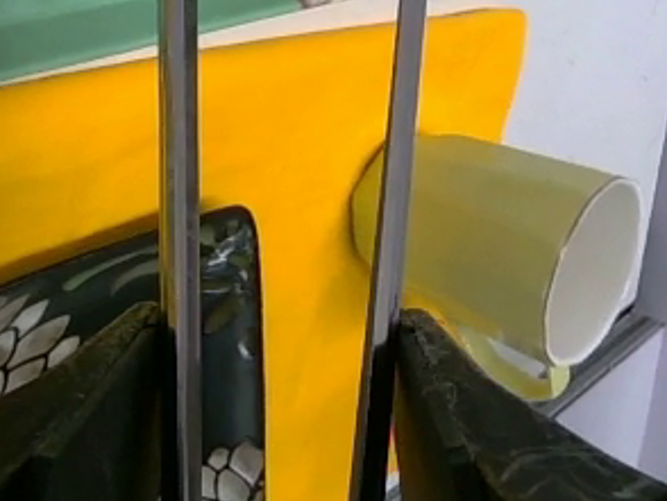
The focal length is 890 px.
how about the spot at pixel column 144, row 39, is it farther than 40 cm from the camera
No.
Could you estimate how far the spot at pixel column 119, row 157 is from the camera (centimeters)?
Maybe 30.0 cm.
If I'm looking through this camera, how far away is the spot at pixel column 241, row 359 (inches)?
14.1 in, roughly.
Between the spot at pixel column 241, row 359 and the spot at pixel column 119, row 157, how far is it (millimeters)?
Somewhere around 101 mm.
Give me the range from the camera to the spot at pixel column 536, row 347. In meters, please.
0.354 m or so.
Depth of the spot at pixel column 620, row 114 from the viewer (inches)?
About 23.9 in.
